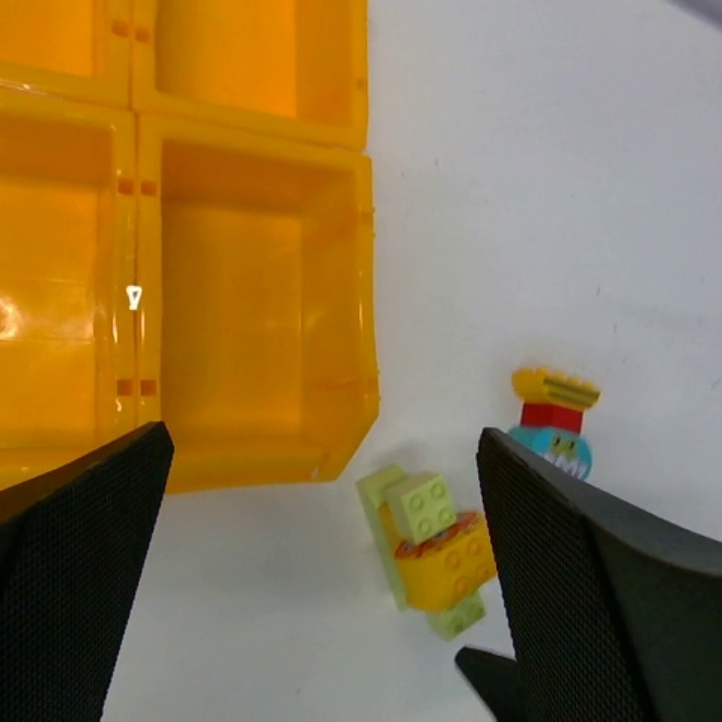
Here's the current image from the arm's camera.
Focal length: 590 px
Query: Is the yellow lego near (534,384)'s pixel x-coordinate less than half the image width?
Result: no
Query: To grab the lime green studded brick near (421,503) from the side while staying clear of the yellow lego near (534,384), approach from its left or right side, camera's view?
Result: left
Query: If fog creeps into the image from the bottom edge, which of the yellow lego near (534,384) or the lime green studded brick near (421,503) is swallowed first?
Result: the lime green studded brick
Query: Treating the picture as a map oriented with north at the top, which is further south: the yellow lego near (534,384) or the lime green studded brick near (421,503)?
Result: the lime green studded brick
